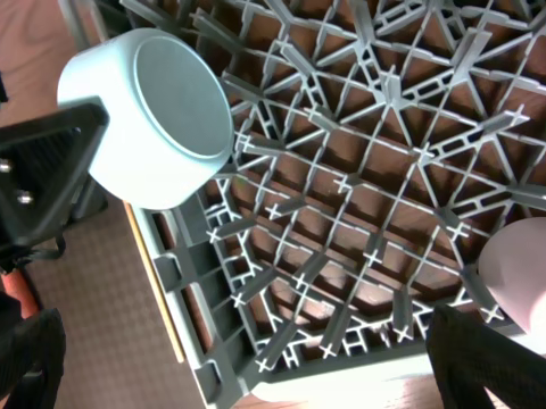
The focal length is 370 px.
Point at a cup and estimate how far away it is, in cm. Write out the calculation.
Pixel: (159, 119)
Edge pixels: (114, 38), (187, 199)
Size in the image = √((187 − 114)² + (199 − 38)²) = 177 px
Physical size ≈ 10.2 cm
Depth = focal length × physical size / size in the image = 370 × 10.2 / 177 = 21.3 cm
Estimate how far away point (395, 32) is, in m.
0.303
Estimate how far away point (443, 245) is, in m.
0.302
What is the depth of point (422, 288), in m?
0.316
